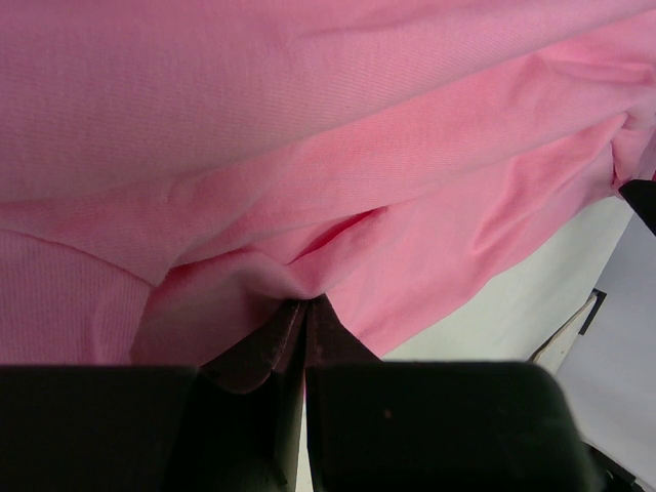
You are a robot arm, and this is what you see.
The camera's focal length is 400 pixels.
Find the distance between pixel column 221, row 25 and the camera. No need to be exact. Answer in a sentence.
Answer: Measured from the camera, pixel column 221, row 25 is 8 centimetres away.
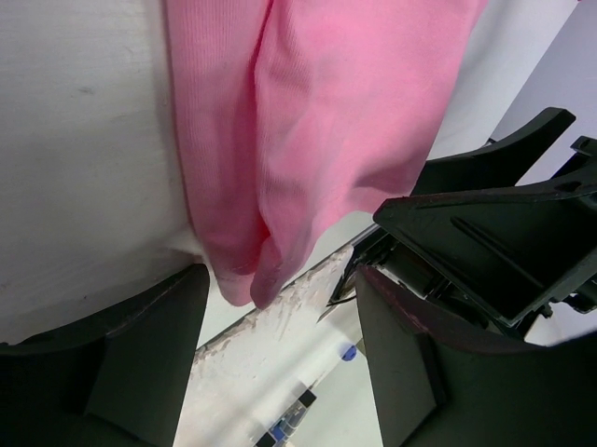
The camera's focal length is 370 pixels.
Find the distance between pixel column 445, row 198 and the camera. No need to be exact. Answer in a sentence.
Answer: Measured from the camera, pixel column 445, row 198 is 17 centimetres away.
